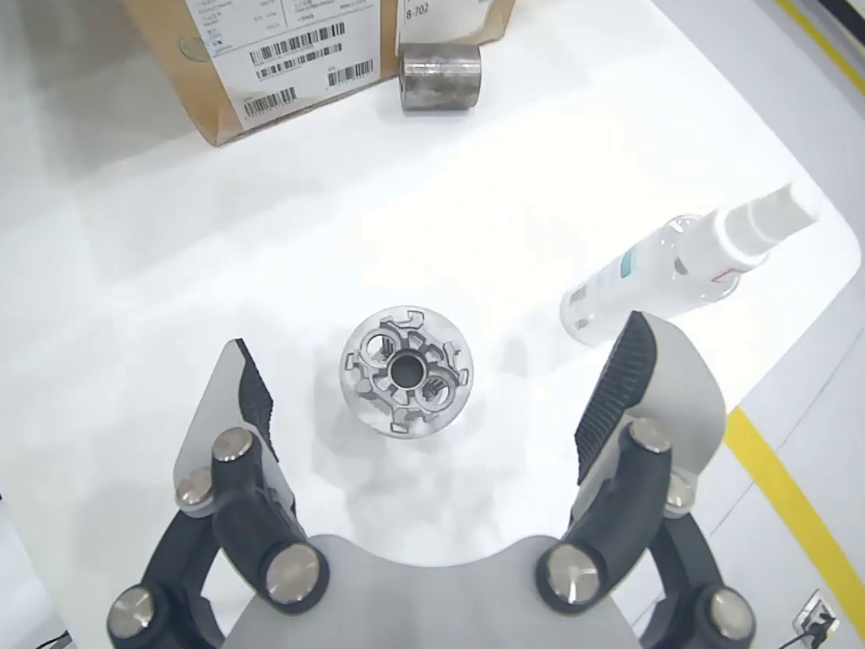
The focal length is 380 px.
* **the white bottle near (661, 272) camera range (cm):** 15.4
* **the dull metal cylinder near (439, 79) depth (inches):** 9.2
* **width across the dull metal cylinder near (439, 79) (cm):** 5.4
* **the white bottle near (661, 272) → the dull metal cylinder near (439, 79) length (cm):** 18.2
